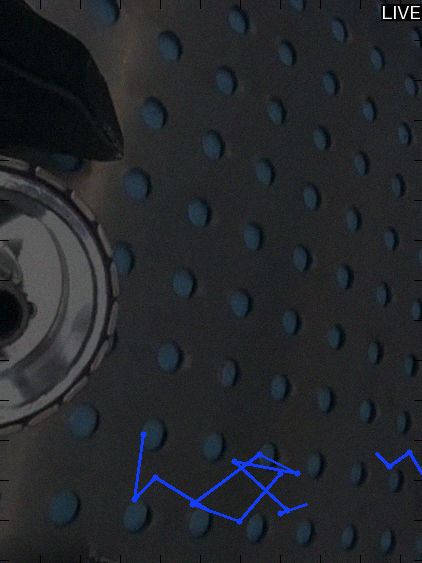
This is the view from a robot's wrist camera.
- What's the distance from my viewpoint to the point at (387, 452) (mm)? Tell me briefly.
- I'd estimate 164 mm.
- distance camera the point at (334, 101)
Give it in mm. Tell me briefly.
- 156 mm or so.
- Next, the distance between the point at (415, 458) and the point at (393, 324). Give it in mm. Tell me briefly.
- The distance is about 38 mm.
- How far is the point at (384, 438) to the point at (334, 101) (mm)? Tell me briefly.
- Around 88 mm, point to point.
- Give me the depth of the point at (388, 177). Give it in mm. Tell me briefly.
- Roughly 169 mm from the viewpoint.
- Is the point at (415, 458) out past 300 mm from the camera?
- no
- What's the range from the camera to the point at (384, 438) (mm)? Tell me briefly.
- 164 mm from the camera.
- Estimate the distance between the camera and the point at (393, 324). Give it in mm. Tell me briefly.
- 168 mm from the camera.
